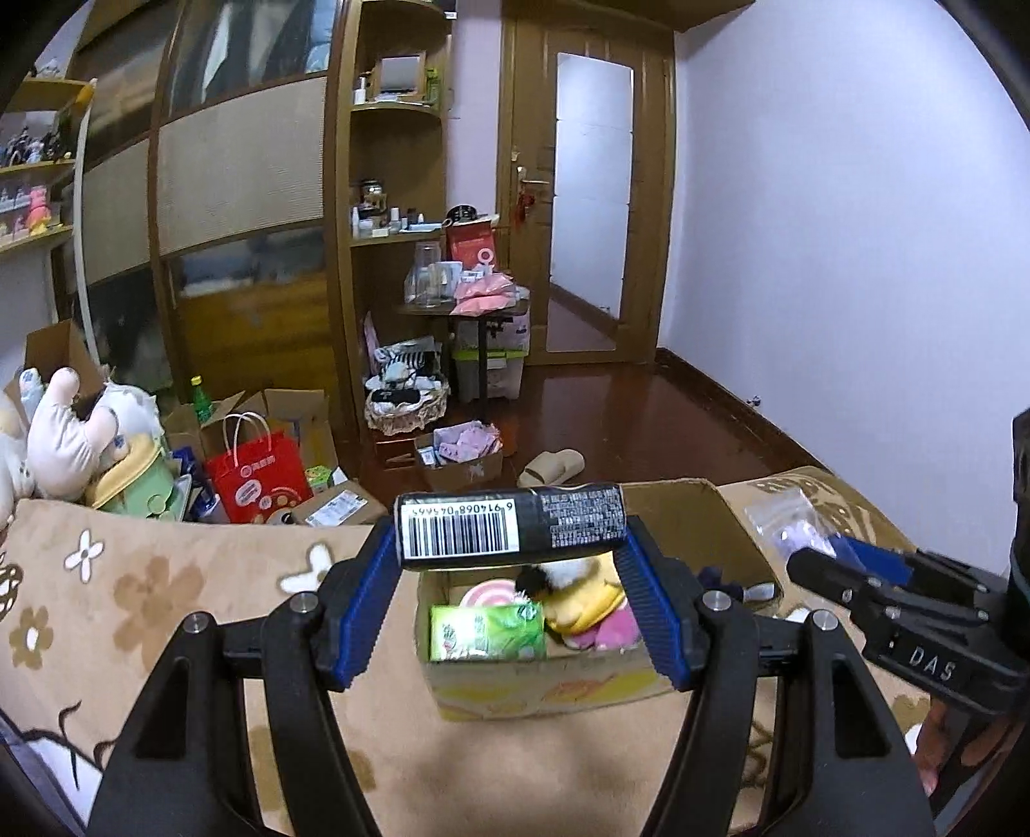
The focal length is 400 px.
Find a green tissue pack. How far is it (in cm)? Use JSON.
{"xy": [499, 631], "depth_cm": 22.5}
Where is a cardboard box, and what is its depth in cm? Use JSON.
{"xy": [692, 524], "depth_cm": 33.8}
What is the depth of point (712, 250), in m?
1.59
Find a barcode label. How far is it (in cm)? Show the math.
Location: (438, 530)
Edge pixels: (402, 531), (517, 526)
Size in the image = sqrt((517 - 402)^2 + (531 - 526)^2) = 115 px
Physical size ≈ 2.9 cm
Distance from the camera = focal length * physical size / size in the image = 400 * 2.9 / 115 = 10.1 cm
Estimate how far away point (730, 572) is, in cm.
27.7
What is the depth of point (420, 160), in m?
1.16
